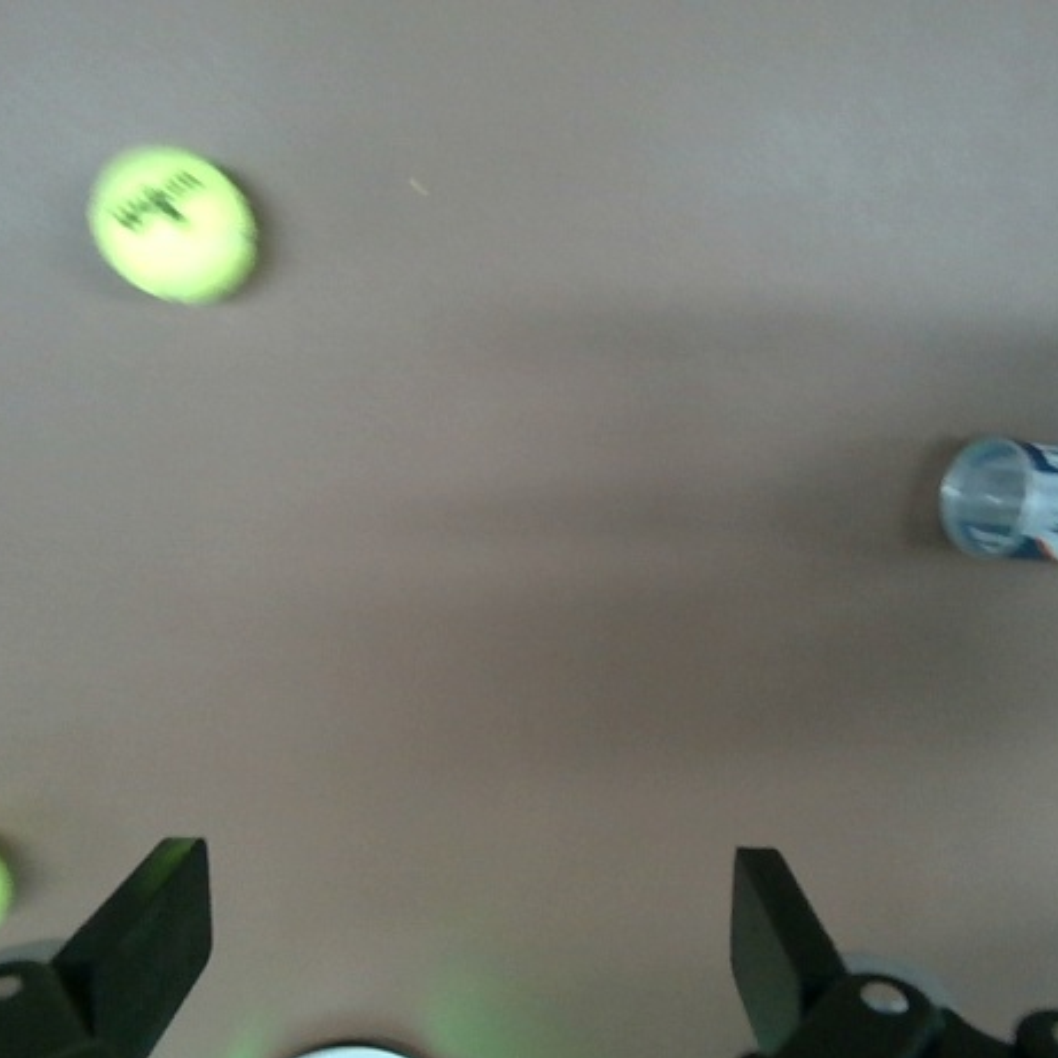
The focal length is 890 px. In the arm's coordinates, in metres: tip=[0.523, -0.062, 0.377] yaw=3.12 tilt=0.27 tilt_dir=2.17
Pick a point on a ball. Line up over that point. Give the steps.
Ball: pixel (170, 223)
Going straight down, the gripper lands at: (406, 476)
Error right in the picture ≈ -0.101 m
Error up in the picture ≈ 0.137 m
Picture right, in the arm's axes = (cos(yaw), sin(yaw)) = (cos(3.12), sin(3.12)) = (-1.000, 0.022)
Picture up, in the arm's axes = (-sin(yaw), cos(yaw)) = (-0.022, -1.000)
Move = error right · picture right + error up · picture up = -0.101 · (-1.000, 0.022) + 0.137 · (-0.022, -1.000) = (0.098, -0.139) m
New position = tip + move = (0.523, -0.062) + (0.098, -0.139) = (0.621, -0.201) m
Distance to move = √(0.098² + (-0.139)²) = 0.170 m
Lined up before moving (within 0.02 m)? 0.170 ≥ 0.02, so no
